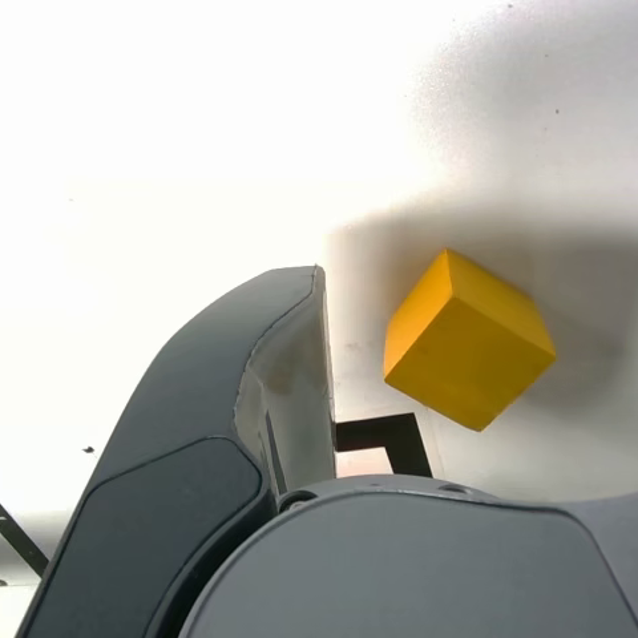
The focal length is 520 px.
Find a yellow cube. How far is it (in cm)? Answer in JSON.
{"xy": [468, 338], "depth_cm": 16.4}
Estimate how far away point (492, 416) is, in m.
0.18
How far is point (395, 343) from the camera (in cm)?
18.6
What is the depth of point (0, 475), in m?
0.31
